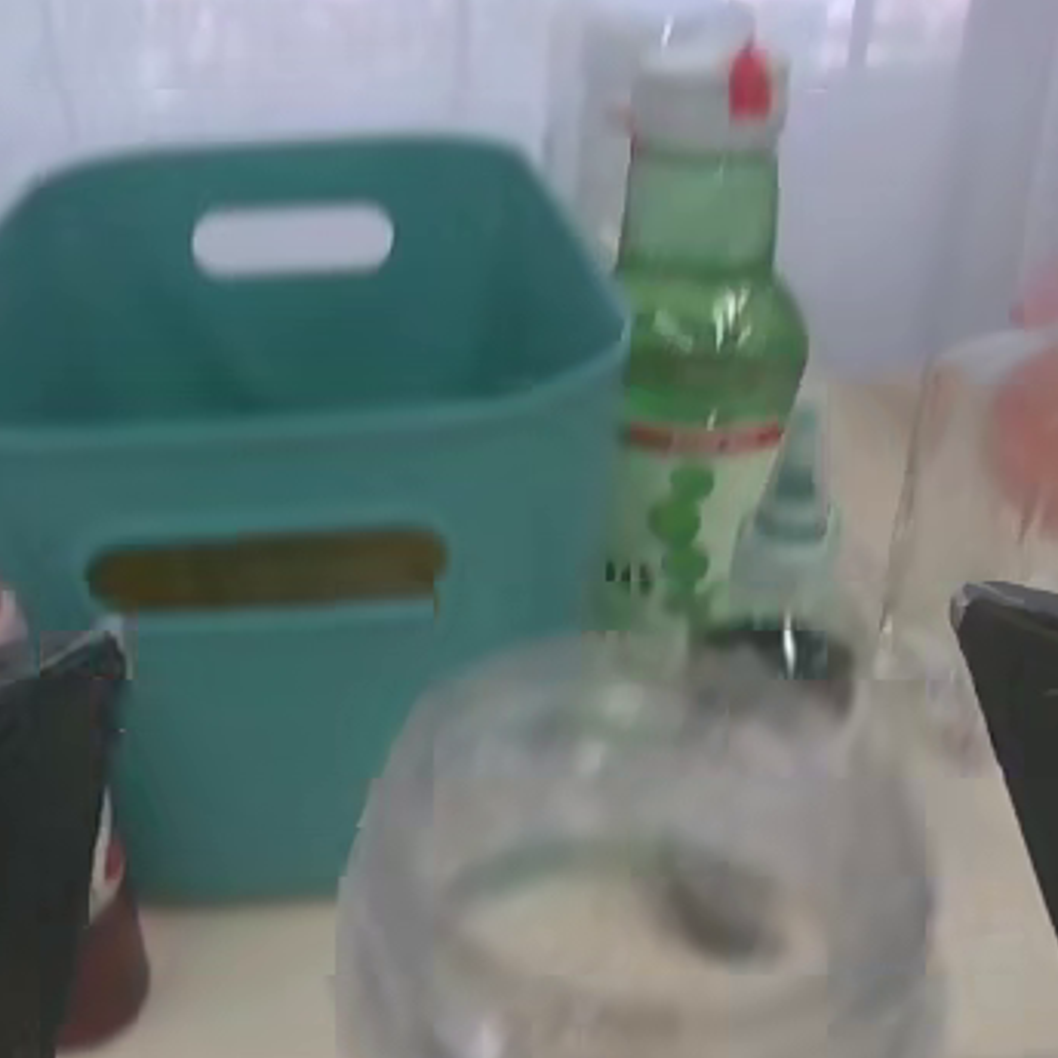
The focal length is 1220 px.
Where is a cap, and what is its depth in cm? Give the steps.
Pixel: (702, 99)
Edge pixels: (632, 96), (785, 96)
Apparent size = 785 - 632 = 153 px
Actual size ≈ 4.1 cm
Distance = focal length · actual size / apparent size = 1220 · 4.1 / 153 = 32.7 cm
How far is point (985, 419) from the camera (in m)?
0.329
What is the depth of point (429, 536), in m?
0.281
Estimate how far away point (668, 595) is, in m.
0.362
